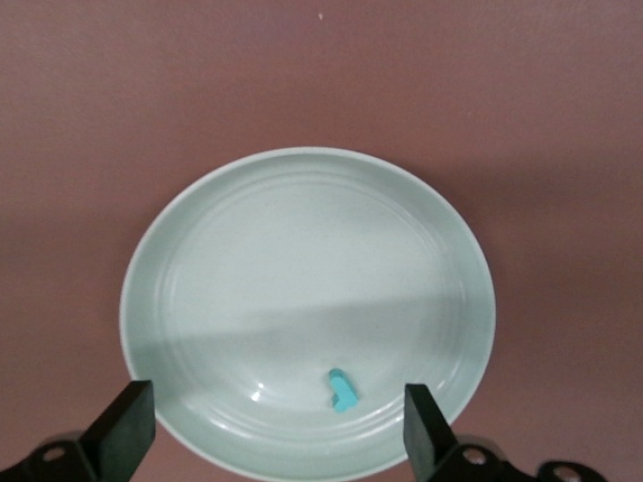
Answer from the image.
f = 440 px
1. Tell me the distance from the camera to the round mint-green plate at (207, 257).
About 23.7 cm.
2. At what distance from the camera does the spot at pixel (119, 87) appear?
21.5 cm.
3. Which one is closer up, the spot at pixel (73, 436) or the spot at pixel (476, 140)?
Going with the spot at pixel (476, 140).
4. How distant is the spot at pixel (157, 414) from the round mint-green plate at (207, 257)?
Approximately 9.3 cm.
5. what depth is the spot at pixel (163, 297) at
23.8 cm from the camera.
